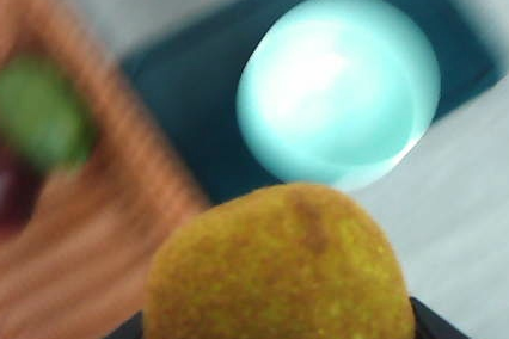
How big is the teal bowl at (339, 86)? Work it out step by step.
True size ≈ 16.1 cm
Edges: (263, 165), (409, 19)
Size in the image = √((409 − 263)² + (165 − 19)²) = 206 px
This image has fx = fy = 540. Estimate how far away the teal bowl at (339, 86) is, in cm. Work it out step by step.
Distance = focal length × true size / size in the image = 540 × 16.1 / 206 = 42.2 cm
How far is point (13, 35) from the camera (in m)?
0.379
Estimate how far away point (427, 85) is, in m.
0.413
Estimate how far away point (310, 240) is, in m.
0.092
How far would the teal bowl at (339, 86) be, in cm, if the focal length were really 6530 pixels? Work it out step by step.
Distance = focal length × true size / size in the image = 6530 × 16.1 / 206 = 510.4 cm
